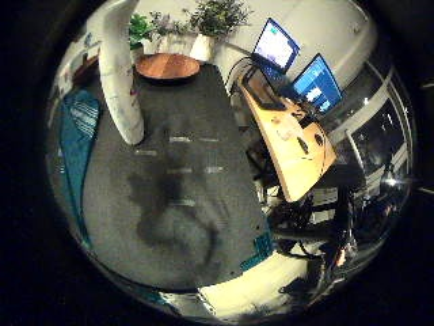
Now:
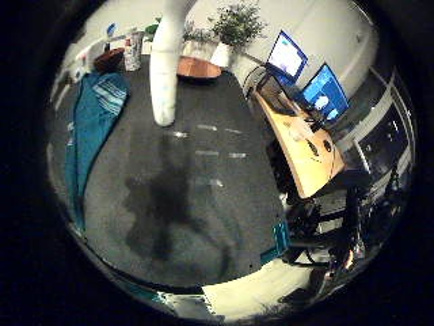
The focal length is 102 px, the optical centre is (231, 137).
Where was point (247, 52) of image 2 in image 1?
[231, 41]
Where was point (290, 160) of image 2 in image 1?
[277, 163]
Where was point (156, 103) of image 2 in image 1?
[119, 126]
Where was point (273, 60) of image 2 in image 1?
[260, 50]
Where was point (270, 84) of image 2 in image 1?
[257, 78]
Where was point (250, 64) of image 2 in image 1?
[235, 54]
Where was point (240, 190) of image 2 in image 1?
[217, 207]
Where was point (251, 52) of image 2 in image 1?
[236, 41]
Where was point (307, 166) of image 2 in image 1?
[295, 167]
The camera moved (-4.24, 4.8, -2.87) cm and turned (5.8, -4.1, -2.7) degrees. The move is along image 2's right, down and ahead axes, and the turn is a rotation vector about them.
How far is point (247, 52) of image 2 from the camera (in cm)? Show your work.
Match in image 1: (231, 41)
Lens distortion: too large to triangulate
Estimated depth ≈ 53.3 cm
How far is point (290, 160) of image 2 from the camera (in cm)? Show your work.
Match in image 1: (277, 163)
Lens distortion: too large to triangulate
Estimated depth ≈ 35.0 cm
